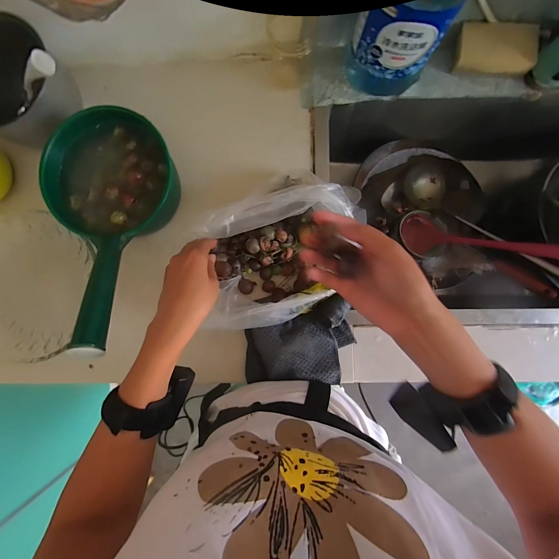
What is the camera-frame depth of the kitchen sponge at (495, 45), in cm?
43.0
